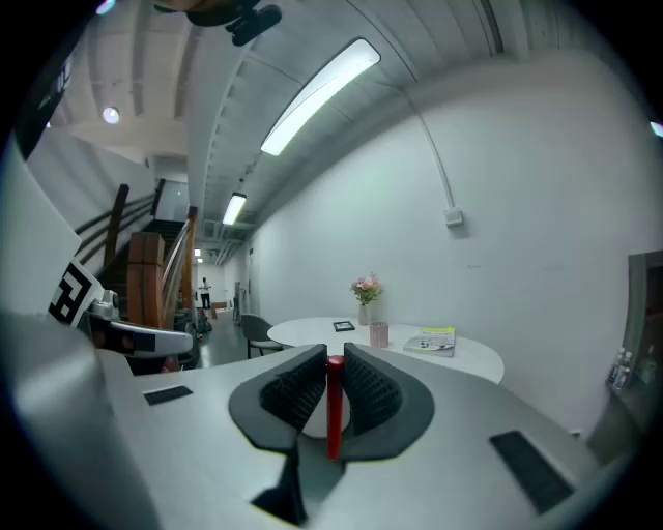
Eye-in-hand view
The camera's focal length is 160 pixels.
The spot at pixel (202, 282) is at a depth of 155.4 in.
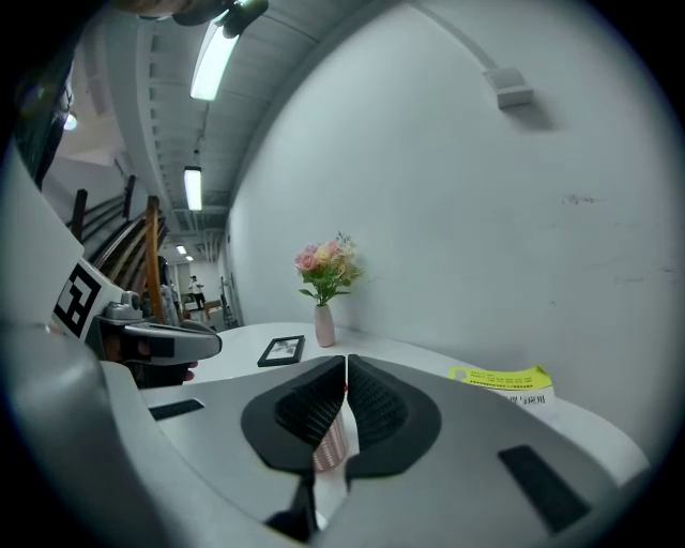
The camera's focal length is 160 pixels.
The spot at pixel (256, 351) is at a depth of 18.6 in.
